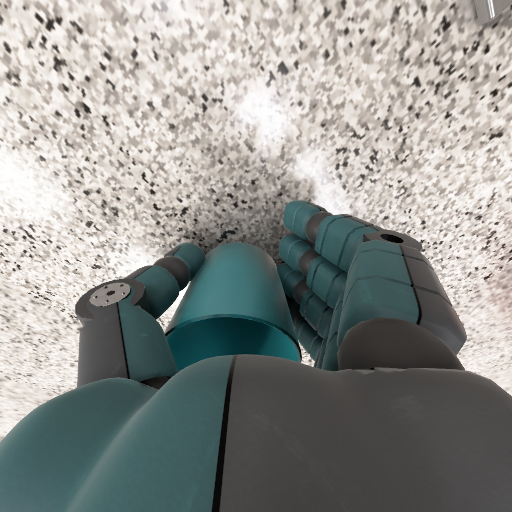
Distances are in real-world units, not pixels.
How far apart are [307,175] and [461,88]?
0.11m

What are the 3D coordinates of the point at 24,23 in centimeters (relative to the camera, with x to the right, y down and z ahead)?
(-13.2, -13.2, 11.0)

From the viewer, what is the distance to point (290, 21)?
0.365ft

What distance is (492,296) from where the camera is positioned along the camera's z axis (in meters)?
0.22

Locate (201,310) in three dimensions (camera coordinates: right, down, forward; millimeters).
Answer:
(-29, 29, 104)

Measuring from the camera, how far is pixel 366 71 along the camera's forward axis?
0.12 meters

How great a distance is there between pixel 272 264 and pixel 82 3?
19.4 cm

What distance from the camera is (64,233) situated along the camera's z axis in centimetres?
17.7

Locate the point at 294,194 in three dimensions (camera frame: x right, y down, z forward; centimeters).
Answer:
(3.2, -5.1, 16.2)

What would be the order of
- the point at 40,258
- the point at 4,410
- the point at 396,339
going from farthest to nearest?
the point at 4,410 > the point at 40,258 > the point at 396,339

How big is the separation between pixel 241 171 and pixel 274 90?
54 millimetres

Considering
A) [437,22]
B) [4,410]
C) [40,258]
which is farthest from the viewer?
[4,410]

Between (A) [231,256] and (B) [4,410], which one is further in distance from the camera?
(B) [4,410]

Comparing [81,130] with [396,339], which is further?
[81,130]

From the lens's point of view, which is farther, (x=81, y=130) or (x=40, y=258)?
(x=40, y=258)

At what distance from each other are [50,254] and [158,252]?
0.10 m

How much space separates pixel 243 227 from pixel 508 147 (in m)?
0.21

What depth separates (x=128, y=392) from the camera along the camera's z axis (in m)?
0.04

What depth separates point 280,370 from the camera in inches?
1.32

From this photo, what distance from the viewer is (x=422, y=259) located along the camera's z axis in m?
0.07

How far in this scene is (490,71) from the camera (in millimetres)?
123

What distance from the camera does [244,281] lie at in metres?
0.12

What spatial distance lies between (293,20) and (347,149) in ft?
0.26
